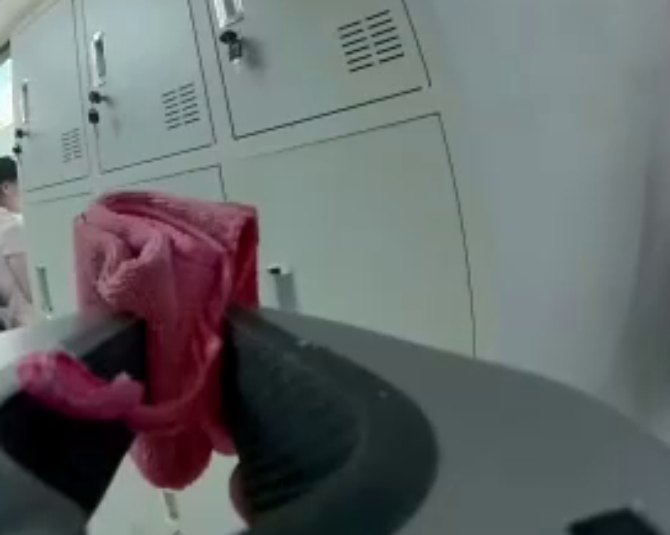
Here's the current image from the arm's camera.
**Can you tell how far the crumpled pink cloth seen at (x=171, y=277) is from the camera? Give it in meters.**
The depth is 0.096 meters.

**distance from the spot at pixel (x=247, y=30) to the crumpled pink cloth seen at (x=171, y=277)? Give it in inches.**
The distance is about 18.3 inches.

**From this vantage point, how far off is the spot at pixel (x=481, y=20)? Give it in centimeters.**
Close to 72.5 centimeters.

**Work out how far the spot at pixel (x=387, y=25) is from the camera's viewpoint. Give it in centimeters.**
Looks like 39.3 centimeters.

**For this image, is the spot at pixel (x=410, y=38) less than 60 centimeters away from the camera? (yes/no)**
Yes

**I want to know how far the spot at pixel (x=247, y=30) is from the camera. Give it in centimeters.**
The depth is 42.8 centimeters.

